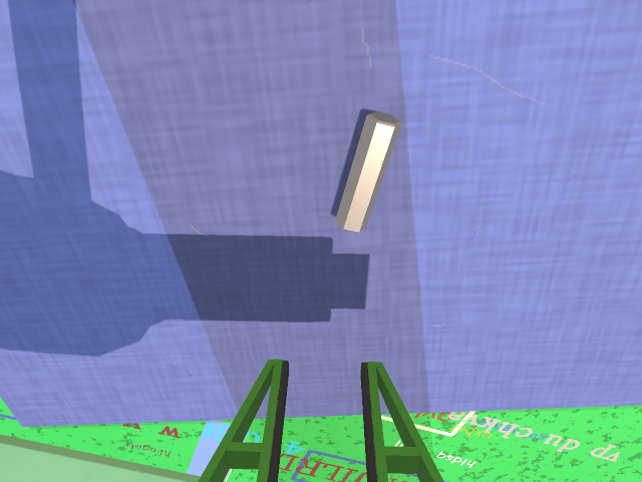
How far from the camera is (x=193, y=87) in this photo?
0.389 ft

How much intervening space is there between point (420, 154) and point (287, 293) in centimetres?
6.5

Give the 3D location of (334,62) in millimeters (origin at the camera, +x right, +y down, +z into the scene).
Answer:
(3, -45, 115)

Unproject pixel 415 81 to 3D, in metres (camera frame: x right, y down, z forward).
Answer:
(0.025, -0.041, 0.117)

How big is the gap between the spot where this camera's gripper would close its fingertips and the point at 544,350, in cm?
9.6

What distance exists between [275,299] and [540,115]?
100mm

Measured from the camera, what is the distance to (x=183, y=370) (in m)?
0.179

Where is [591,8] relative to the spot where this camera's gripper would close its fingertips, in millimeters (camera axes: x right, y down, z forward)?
(63, -89, -15)

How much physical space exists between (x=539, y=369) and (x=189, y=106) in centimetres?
15.7

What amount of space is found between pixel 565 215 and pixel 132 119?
0.424ft

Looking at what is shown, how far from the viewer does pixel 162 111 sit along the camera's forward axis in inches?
4.82

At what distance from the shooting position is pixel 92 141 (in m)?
0.127

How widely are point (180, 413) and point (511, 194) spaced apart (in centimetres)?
15.9

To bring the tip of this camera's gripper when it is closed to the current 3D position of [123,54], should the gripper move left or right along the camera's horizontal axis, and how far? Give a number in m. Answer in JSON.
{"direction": "left", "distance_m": 0.051}

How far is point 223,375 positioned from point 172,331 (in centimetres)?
2.9

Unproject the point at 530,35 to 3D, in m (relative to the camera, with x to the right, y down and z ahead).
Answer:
(0.051, -0.050, 0.110)

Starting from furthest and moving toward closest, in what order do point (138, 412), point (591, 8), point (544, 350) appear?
1. point (138, 412)
2. point (544, 350)
3. point (591, 8)

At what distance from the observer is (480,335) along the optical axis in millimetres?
166

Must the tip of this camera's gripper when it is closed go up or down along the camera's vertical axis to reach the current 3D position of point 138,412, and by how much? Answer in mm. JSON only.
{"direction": "down", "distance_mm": 40}

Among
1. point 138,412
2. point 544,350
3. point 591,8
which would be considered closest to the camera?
point 591,8

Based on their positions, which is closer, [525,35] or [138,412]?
[525,35]

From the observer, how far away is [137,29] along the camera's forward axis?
0.111 m

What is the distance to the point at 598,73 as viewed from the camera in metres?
0.115

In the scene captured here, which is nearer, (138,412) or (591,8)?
(591,8)

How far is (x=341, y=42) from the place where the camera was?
0.367ft

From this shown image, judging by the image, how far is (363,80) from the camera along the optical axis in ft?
0.384
